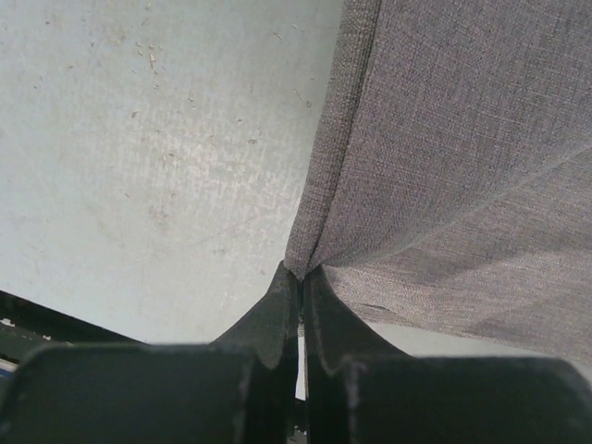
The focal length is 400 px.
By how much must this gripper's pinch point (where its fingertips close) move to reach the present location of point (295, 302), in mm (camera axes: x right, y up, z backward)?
(-2, -4, 46)

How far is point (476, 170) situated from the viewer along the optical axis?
159 millimetres

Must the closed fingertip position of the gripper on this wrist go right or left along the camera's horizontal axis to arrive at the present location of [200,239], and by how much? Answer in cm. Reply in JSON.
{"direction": "left", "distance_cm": 5.6}

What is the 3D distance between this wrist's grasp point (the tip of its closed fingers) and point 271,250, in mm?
74

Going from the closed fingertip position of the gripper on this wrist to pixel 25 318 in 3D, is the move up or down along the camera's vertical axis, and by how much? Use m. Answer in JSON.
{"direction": "down", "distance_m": 0.053}

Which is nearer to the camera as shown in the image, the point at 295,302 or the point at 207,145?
the point at 295,302

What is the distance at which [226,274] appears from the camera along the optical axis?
23.6 centimetres

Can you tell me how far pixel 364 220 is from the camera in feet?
0.519

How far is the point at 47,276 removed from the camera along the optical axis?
26.4 centimetres

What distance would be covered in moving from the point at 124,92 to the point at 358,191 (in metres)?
0.125

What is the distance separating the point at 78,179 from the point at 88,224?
2.8 centimetres

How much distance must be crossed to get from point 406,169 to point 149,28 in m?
0.128

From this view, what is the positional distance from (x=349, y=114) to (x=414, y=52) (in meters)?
0.032

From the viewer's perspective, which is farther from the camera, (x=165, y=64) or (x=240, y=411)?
(x=165, y=64)

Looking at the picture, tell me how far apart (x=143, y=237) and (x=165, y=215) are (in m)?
0.023

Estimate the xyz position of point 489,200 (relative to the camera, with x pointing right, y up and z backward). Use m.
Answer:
(0.086, 0.010, -0.175)

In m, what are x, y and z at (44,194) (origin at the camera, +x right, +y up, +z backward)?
(-0.145, 0.016, -0.232)

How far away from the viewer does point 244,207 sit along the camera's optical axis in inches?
8.34

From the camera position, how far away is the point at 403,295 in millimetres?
212

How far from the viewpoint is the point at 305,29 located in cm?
16.5

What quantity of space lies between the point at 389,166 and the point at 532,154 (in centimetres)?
5.9

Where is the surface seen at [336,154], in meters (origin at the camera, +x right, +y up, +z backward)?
(0.015, 0.025, -0.147)

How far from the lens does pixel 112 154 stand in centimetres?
21.1

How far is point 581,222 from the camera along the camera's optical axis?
7.05 inches

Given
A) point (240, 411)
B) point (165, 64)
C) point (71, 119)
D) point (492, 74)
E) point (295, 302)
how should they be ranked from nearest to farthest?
point (240, 411)
point (295, 302)
point (492, 74)
point (165, 64)
point (71, 119)

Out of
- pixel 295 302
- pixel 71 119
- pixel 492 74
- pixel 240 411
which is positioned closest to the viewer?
pixel 240 411

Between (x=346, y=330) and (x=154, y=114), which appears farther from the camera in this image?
(x=154, y=114)
